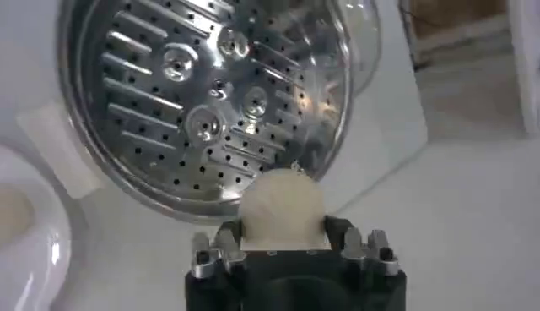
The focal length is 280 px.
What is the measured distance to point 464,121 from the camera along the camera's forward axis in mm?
755

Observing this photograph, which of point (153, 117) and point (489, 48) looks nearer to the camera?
point (153, 117)

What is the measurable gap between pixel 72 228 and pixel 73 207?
0.102 ft

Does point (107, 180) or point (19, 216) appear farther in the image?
point (19, 216)

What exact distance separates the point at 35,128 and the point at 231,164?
19.2cm

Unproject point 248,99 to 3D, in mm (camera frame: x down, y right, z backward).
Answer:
(-76, -30, -348)

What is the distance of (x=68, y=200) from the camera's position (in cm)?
39.2

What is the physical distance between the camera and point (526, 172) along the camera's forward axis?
49.5cm

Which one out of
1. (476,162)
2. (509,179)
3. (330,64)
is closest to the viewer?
(330,64)

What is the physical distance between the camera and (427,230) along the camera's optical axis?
471mm

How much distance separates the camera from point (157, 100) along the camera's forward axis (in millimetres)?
300

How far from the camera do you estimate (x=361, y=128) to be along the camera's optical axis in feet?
2.064

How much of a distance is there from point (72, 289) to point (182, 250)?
16.1 cm

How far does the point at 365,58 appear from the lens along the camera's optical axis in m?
0.606

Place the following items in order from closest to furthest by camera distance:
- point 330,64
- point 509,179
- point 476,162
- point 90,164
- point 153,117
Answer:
point 90,164 → point 153,117 → point 330,64 → point 509,179 → point 476,162

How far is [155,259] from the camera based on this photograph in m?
0.453

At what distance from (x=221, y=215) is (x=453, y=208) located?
1.424 ft

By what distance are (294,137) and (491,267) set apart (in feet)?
1.043

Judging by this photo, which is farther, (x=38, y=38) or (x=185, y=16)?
(x=38, y=38)

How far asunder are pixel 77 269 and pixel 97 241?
0.047 metres

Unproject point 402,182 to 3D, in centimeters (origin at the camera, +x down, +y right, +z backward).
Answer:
(5.3, 29.7, -62.6)

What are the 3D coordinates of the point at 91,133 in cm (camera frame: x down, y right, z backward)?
(-2.2, -15.1, -22.7)

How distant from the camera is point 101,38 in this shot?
27.0cm
